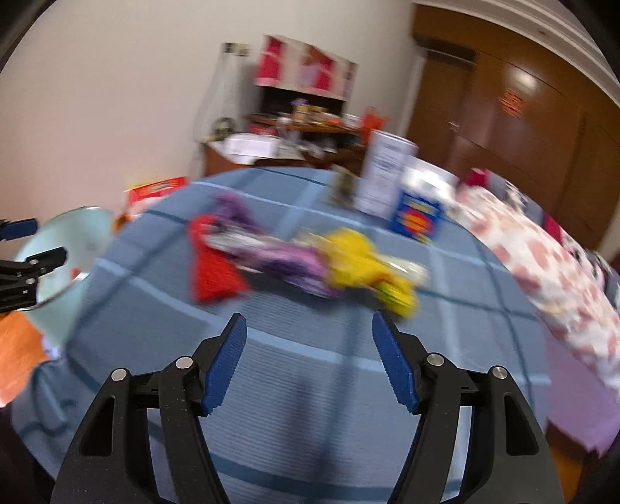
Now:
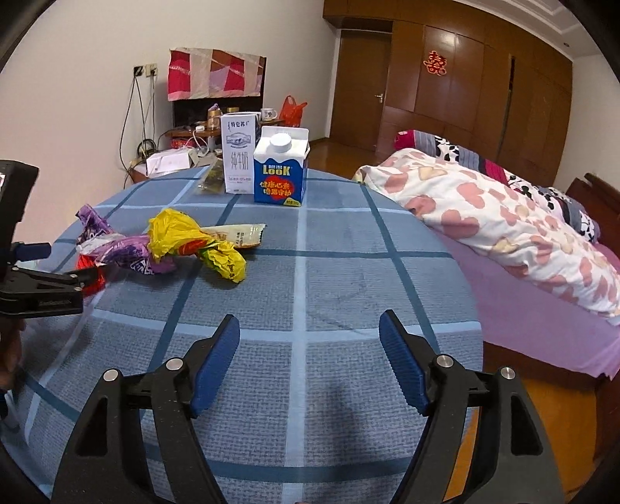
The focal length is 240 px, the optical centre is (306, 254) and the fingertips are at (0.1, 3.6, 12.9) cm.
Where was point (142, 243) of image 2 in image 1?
[309, 257]
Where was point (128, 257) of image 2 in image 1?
[291, 271]
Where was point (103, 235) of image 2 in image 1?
[250, 232]
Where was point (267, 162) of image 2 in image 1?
[415, 197]
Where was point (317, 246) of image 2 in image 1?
[456, 294]
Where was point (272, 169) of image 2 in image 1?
[417, 204]
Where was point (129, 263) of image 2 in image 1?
[285, 275]
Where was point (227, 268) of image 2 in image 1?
[406, 307]
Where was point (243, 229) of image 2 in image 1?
[407, 265]
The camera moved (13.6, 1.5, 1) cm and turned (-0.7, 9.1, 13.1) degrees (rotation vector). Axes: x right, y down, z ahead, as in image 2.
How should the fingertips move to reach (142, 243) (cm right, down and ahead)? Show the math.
Same point in image 1: (309, 257)
Lens distortion: too large to triangulate
Estimated depth ~ 19.9 cm
Right of the camera ~ -16.4 cm
Down from the camera ~ -1.1 cm
Offset = (right, down, depth) - fingertips = (-16.4, -1.1, 19.9) - (0.1, 3.6, 12.9) = (-16.5, -4.7, 7.0) cm
Would closing now pinch that exact spot? no
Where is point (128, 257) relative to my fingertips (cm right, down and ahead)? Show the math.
Same point in image 1: (291, 271)
Lens distortion: too large to triangulate
Estimated depth ~ 19.0 cm
Right of the camera ~ -17.7 cm
Down from the camera ~ 0.3 cm
Offset = (right, down, depth) - fingertips = (-17.7, 0.3, 19.0) - (0.1, 3.6, 12.9) = (-17.8, -3.3, 6.1) cm
Would closing now pinch that exact spot? no
